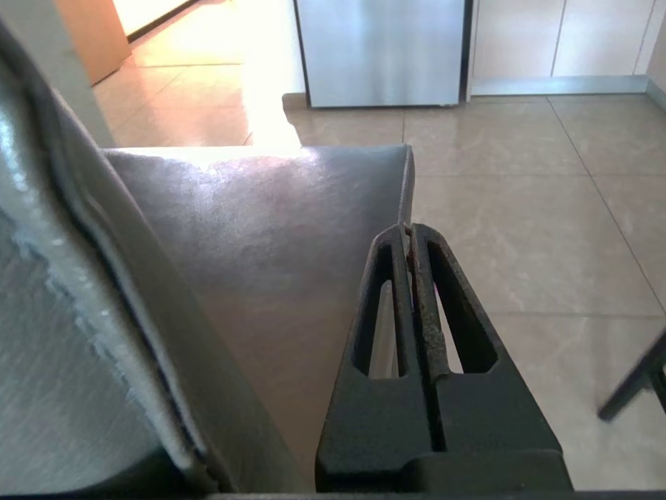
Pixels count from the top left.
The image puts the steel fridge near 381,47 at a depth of 1.76 meters.
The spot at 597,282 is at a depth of 1.06 meters.
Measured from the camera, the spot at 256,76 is 2.39 meters away.
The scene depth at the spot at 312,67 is 1.86 meters.
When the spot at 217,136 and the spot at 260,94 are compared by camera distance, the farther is the spot at 260,94.
